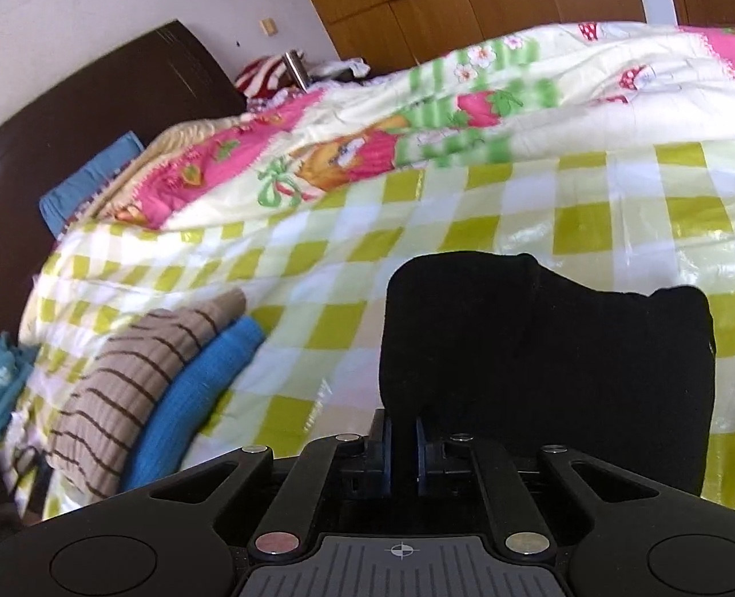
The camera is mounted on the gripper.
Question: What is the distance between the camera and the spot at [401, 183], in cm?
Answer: 52.8cm

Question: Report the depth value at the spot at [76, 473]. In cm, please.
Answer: 32.3cm

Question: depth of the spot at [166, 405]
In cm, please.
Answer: 36.3cm

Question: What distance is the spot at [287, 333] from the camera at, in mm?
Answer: 431mm

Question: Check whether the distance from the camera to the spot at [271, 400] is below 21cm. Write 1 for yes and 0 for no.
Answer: 0

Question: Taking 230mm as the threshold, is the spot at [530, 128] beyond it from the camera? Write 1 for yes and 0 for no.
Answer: 1

